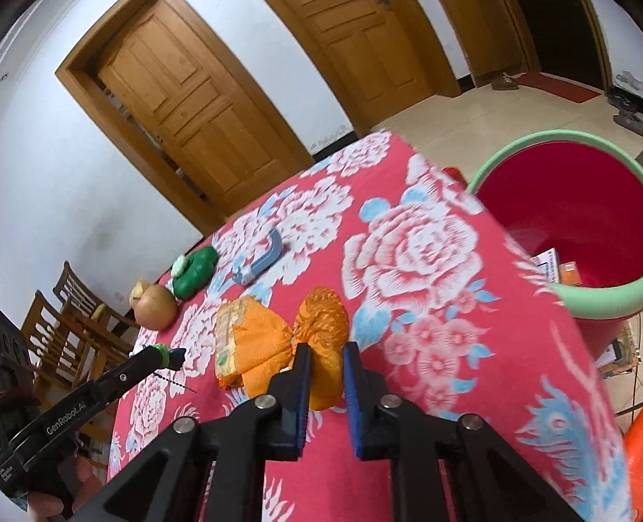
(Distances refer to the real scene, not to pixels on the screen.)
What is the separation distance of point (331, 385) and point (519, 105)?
6.513 feet

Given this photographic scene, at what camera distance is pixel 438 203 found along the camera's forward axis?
0.708 ft

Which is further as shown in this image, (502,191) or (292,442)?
(502,191)

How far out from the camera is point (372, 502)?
96mm

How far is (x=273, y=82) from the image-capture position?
1407 millimetres

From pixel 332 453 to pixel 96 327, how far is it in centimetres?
191.4

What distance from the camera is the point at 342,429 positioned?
137 millimetres

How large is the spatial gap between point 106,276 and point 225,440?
2567 millimetres

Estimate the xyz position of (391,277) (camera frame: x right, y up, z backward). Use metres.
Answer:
(0.052, -0.012, -0.194)

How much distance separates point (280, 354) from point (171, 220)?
1.997 m

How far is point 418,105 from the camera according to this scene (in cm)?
183.0

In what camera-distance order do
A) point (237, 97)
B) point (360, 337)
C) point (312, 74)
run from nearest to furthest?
1. point (360, 337)
2. point (312, 74)
3. point (237, 97)

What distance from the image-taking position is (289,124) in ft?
5.280

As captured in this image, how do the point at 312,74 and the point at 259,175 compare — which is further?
the point at 259,175

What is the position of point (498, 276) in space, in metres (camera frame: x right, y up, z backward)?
(0.112, -0.008, -0.145)

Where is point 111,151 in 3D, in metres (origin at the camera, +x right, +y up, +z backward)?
(-1.435, 0.791, -1.311)

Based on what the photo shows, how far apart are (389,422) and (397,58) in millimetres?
2348

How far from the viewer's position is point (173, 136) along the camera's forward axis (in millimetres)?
1696

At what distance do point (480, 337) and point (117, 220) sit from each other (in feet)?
7.340

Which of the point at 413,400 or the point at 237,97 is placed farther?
the point at 237,97

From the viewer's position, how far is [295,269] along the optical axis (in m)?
0.264

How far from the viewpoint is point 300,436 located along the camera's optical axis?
66mm

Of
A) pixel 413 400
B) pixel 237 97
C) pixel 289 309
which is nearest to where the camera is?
pixel 413 400
